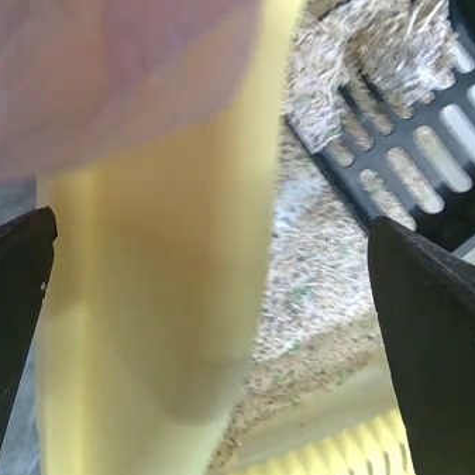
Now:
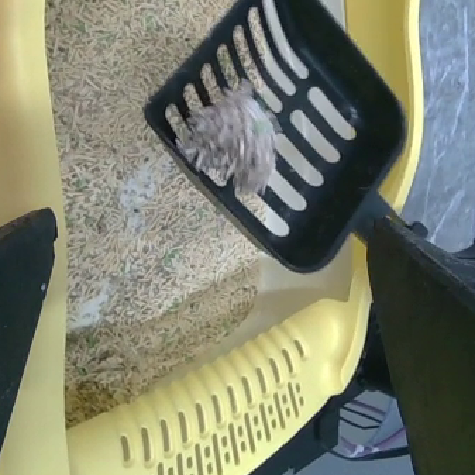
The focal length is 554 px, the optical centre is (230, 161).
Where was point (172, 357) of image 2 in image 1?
[279, 400]
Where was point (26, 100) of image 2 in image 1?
[248, 144]
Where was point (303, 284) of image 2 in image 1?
hidden
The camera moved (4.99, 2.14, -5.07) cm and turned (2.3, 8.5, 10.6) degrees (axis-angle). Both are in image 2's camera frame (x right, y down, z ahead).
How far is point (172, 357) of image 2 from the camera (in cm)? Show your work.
In image 1: (279, 400)
Lens distortion: small
Corrected for the turn = (279, 400) rotated by (-2.3, -8.5, -10.6) degrees = (243, 419)
Disparity in x = 243 - 172 = 71 px
Pixels from centre = 243 - 230 = 13 px
Depth = (focal length * move right - pixels from centre * move ahead) / disparity = (554 * 4.99 - 13 * (-5.07)) / 71 = (2764.46 - (-65.91)) / 71 = 2830.37 / 71 = 39.9 cm
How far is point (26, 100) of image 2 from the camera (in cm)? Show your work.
In image 1: (248, 144)
Lens distortion: small
Corrected for the turn = (248, 144) rotated by (-2.3, -8.5, -10.6) degrees = (165, 171)
Disparity in x = 165 - 26 = 139 px
Pixels from centre = 165 - 230 = -65 px
Depth = (focal length * move right - pixels from centre * move ahead) / disparity = (554 * 4.99 - (-65) * (-5.07)) / 139 = (2764.46 - 329.55) / 139 = 2434.91 / 139 = 17.5 cm
